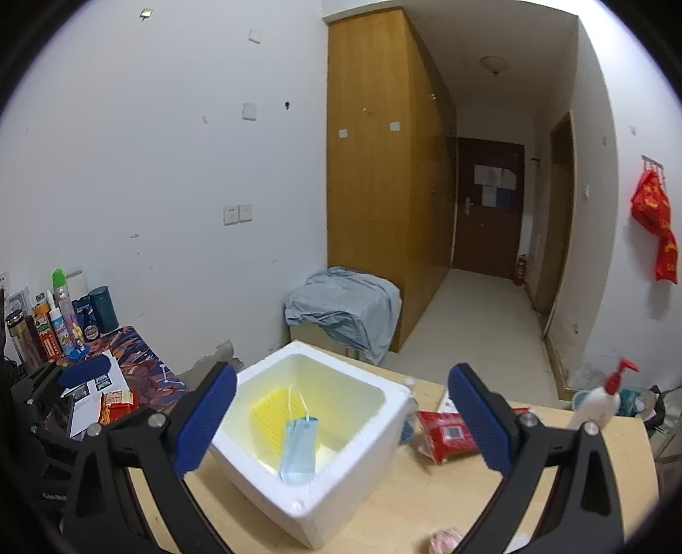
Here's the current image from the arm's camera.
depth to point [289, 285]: 1569 millimetres
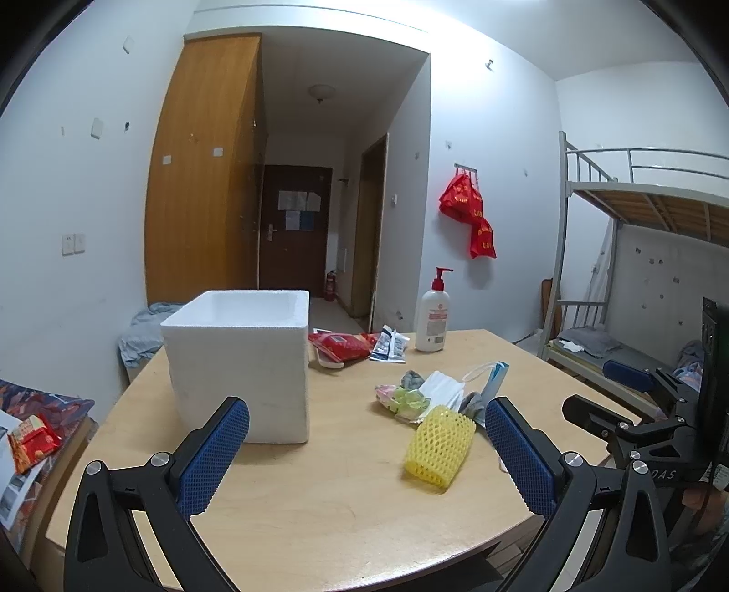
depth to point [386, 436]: 354 millimetres
